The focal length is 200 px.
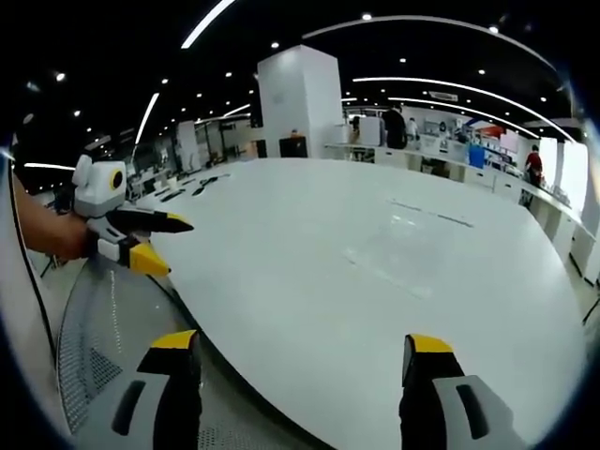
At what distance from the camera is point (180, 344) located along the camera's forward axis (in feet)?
0.241

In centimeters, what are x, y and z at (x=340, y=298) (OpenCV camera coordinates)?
(5.7, 7.9, 26.8)

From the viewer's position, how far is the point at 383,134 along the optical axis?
7.320ft

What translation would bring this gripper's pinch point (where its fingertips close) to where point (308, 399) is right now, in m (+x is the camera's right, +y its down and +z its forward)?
(-0.003, 0.101, 0.024)

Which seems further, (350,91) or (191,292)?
(350,91)

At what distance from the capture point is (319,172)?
3.142 feet

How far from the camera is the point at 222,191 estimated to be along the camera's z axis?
81.9 cm

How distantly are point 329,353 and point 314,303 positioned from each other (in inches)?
3.19

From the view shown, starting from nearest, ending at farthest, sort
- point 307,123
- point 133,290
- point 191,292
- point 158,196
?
1. point 133,290
2. point 191,292
3. point 158,196
4. point 307,123

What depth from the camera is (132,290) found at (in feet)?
0.716

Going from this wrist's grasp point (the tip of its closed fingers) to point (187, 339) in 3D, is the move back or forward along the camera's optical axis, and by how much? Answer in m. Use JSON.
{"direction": "back", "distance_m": 0.050}

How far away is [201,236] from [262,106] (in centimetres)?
359.6

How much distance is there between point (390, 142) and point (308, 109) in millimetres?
1285

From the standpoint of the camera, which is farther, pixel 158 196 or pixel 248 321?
pixel 158 196

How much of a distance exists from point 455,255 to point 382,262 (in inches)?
6.72

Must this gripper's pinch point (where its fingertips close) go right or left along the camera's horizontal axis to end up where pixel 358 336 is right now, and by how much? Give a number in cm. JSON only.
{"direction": "right", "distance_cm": 5.8}

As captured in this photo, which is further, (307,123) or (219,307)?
(307,123)

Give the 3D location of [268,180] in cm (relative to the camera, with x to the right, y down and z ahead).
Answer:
(-14.9, -29.0, 89.2)

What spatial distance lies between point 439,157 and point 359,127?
3.655 ft

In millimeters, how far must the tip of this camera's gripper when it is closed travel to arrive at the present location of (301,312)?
132

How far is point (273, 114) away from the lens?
2.934 metres

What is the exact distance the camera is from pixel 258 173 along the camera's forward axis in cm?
105.5

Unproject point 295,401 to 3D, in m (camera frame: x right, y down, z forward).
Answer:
(-0.005, 0.158, 0.150)

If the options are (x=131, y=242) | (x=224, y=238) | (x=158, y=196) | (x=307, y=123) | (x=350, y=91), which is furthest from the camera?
(x=350, y=91)

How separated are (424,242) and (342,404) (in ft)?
1.143

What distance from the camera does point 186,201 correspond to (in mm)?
791

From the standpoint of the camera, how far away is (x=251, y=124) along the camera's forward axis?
3435mm
